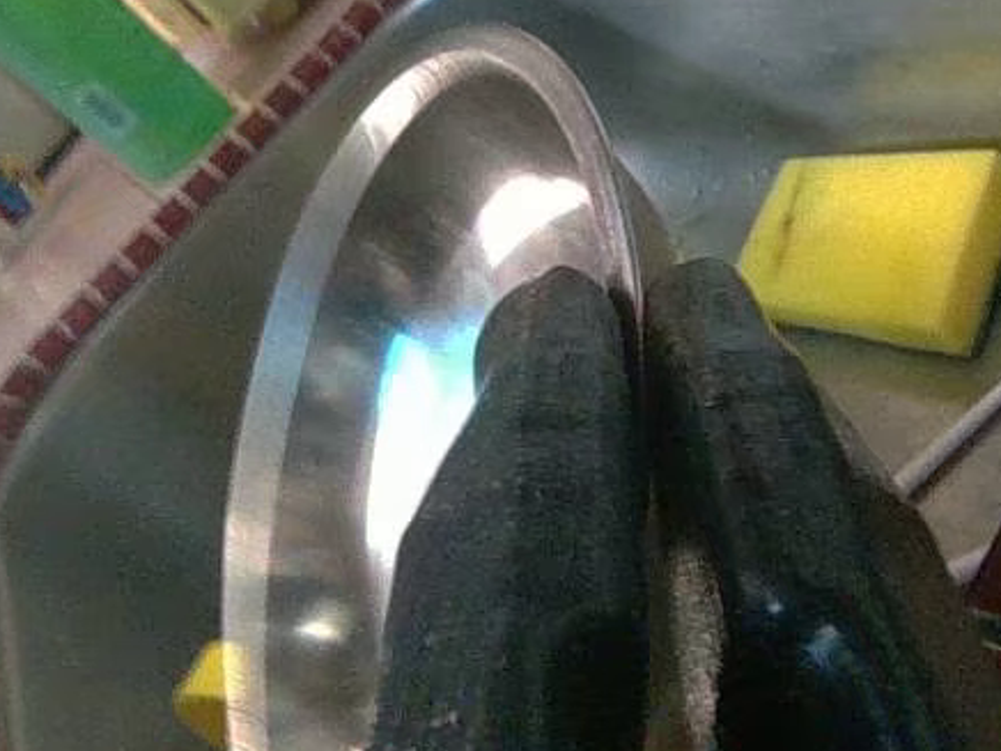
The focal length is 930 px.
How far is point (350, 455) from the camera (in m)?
0.219
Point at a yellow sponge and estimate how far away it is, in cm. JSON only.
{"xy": [885, 244], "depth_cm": 30.7}
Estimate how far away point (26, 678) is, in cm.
26.0
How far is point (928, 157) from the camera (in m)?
0.305
